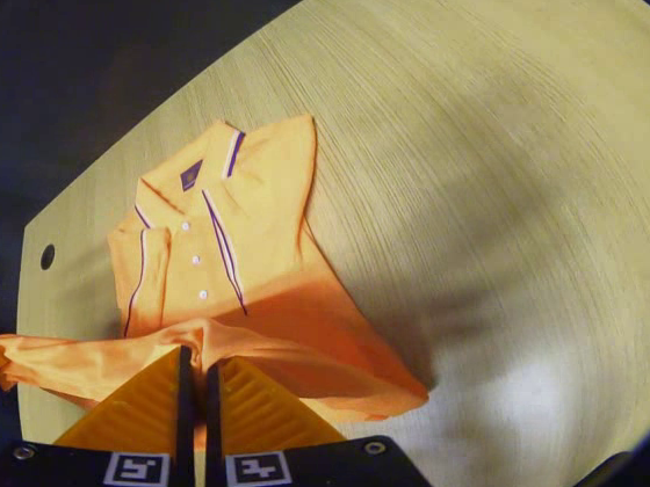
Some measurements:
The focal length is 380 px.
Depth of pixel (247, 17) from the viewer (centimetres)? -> 39.7
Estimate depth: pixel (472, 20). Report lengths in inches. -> 11.3
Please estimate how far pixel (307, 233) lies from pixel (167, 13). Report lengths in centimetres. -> 34.1
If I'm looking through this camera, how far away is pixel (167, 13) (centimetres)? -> 33.7
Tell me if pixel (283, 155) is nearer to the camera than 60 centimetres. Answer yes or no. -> Yes.
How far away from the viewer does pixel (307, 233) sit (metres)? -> 0.297
